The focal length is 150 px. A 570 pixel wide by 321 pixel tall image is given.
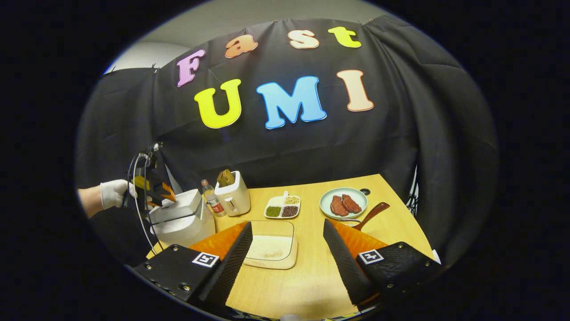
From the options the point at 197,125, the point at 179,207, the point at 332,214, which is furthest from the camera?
the point at 197,125

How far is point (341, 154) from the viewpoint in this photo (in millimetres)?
785

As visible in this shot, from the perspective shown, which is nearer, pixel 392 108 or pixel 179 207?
pixel 179 207

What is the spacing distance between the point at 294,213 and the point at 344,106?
670 mm

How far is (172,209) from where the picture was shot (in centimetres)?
36.7

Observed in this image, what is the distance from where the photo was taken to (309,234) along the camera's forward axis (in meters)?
0.437

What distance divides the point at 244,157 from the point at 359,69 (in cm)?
95.0

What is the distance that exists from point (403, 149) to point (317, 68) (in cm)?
73.6

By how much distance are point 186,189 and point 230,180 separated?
1.997 feet

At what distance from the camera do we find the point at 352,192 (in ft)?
1.909

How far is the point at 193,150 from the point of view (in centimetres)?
83.4

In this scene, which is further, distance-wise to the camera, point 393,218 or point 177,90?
point 177,90

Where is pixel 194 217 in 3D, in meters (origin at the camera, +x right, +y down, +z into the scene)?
(-0.303, 0.203, 0.373)

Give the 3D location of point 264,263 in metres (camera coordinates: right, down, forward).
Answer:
(-0.057, 0.305, 0.292)

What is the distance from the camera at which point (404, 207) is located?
16.05 inches

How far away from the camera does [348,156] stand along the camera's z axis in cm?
78.1

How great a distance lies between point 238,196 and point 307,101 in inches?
25.43

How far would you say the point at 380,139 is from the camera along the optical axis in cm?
71.0

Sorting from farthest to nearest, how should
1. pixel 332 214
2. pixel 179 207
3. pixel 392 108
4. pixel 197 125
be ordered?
pixel 197 125 → pixel 392 108 → pixel 332 214 → pixel 179 207

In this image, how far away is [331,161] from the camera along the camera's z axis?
0.809 meters

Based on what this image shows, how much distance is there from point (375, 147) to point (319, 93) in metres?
0.477

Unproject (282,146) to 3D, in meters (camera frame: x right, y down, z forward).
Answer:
(-0.023, -0.111, 0.815)

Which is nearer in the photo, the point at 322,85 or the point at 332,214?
the point at 332,214
